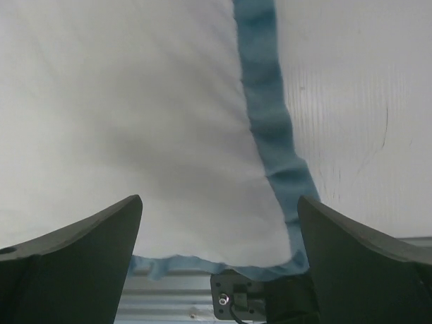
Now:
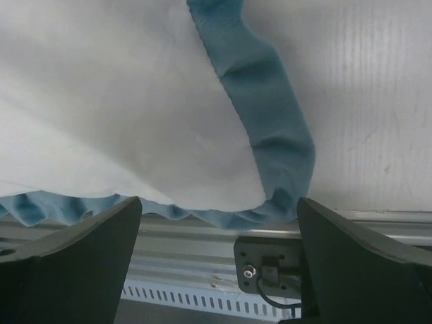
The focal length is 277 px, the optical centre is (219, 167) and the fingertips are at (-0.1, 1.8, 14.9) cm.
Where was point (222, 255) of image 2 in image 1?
[201, 287]
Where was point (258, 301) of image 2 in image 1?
out of view
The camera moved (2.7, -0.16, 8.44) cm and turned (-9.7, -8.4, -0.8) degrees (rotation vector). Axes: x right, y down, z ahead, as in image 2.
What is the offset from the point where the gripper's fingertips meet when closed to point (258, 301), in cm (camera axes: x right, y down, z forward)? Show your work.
In image 1: out of view, so can't triangulate
Estimated depth ≈ 33.4 cm
Right of the camera ≈ 4.8 cm
Down from the camera ≈ 16.3 cm
From the fingertips = (right, down, depth) − fingertips = (4.8, 16.3, 33.4) − (-0.1, 1.8, 14.9) = (4.9, 14.5, 18.5) cm
Would the fingertips close on that exact spot? no
